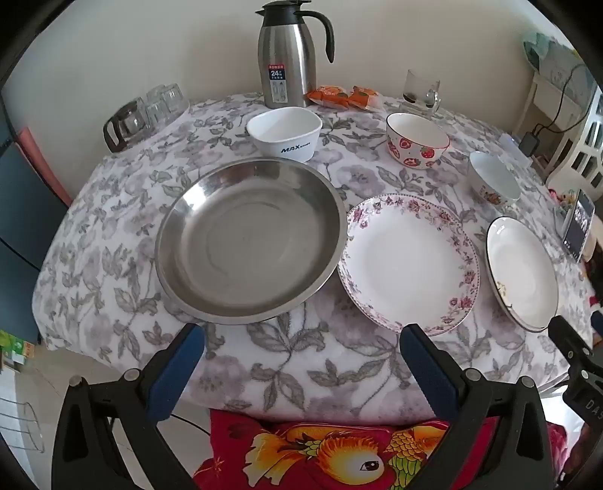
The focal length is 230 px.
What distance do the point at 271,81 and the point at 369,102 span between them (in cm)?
21.7

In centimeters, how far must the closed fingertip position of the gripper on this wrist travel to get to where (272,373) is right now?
11.4

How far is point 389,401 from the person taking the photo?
7.30 inches

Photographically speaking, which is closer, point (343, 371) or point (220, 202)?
point (343, 371)

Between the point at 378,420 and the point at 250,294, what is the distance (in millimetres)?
191

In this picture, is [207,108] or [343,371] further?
[207,108]

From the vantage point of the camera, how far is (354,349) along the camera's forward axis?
217 millimetres

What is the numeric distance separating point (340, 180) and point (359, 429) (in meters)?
0.315

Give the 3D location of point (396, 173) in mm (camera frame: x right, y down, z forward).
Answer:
(154, -137, 330)

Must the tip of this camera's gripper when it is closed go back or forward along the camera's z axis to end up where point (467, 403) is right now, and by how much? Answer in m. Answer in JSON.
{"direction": "back", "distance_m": 0.083}

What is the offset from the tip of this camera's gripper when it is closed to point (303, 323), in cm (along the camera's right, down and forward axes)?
(0.3, 3.2, 10.2)

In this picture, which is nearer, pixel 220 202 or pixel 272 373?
pixel 272 373

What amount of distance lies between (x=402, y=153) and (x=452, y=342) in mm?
284

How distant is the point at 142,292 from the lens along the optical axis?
0.843 feet

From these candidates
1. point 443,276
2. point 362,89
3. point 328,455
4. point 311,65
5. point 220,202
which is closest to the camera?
point 328,455

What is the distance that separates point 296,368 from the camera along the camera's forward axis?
211 millimetres

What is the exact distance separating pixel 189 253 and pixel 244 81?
55.1 centimetres

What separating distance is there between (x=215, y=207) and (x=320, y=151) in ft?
0.642

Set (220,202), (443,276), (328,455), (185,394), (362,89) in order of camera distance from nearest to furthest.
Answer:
(328,455), (185,394), (443,276), (220,202), (362,89)

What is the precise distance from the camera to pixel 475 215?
0.287m

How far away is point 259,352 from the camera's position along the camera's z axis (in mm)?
220

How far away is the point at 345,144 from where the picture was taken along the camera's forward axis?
0.371m

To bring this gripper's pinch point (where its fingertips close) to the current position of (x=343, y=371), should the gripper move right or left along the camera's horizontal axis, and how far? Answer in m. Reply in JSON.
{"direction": "right", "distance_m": 0.042}

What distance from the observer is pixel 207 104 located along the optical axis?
516 mm

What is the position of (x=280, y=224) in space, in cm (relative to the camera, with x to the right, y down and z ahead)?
(-2.6, -4.5, 29.3)

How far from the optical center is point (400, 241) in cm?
26.9

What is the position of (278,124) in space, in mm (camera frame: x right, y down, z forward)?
(-38, -236, 354)
